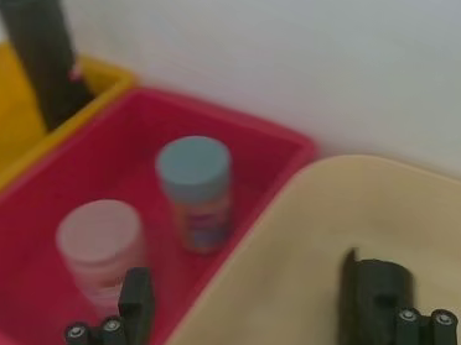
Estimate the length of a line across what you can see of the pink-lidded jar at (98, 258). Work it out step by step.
True size ≈ 4.8 cm
Endpoints: (71, 272), (143, 236)
Size in the image = √((143 − 71)² + (272 − 236)²) = 80 px
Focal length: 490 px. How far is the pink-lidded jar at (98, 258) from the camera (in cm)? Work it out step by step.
Distance from the camera = focal length × true size / size in the image = 490 × 4.8 / 80 = 29.4 cm
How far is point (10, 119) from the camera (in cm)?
51.9
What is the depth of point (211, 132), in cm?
41.0
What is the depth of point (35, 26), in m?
0.36
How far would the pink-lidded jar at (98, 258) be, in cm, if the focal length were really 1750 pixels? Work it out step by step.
Distance from the camera = focal length × true size / size in the image = 1750 × 4.8 / 80 = 105.0 cm
